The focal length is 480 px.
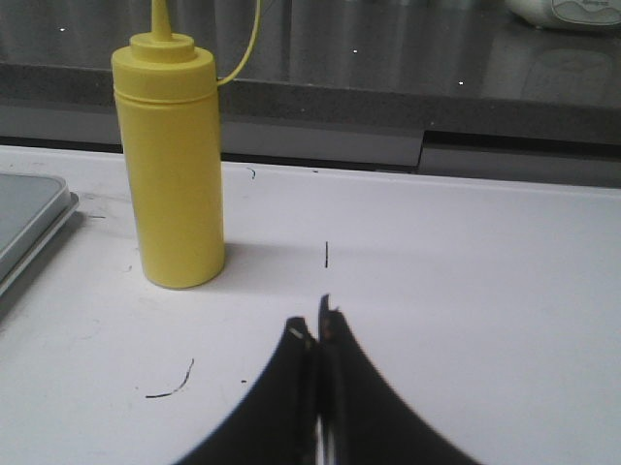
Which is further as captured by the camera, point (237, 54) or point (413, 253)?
point (237, 54)

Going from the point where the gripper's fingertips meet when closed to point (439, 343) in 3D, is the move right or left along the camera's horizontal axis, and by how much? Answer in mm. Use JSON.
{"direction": "right", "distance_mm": 87}

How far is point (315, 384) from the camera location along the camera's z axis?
0.293 feet

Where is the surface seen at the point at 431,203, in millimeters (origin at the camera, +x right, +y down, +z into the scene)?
(127, -18, 491)

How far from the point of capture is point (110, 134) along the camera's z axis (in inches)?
20.90

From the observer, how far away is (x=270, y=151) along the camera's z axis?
21.47 inches

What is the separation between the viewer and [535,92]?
0.52m

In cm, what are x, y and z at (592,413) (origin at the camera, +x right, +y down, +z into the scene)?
(17.0, 11.5, 28.7)

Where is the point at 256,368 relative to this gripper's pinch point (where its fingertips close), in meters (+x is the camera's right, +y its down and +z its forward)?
(-0.035, 0.060, 0.183)

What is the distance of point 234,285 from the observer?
1.192 ft

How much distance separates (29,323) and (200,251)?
11.9cm

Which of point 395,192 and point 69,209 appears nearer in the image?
point 69,209

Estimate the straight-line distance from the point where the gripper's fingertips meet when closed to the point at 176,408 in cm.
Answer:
18.9

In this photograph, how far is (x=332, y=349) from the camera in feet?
0.31

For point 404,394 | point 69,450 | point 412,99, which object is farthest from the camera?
point 412,99

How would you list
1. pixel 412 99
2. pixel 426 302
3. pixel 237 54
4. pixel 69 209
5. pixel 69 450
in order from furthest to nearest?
pixel 237 54
pixel 412 99
pixel 69 209
pixel 426 302
pixel 69 450

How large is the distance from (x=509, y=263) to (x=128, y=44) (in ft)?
1.61

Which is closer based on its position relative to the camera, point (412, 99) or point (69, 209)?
point (69, 209)

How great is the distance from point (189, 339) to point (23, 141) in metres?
0.37

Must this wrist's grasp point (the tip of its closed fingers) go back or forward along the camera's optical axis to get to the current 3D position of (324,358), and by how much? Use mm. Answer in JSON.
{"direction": "back", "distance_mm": 26}

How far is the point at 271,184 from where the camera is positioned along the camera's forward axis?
50.6 centimetres

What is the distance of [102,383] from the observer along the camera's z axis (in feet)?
0.93

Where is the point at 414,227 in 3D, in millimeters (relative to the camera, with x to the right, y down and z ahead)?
(101, 5, 452)

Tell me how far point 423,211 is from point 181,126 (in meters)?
0.27

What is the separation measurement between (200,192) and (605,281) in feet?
1.10

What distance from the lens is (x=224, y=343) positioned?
1.029 ft

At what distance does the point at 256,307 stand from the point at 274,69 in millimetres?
301
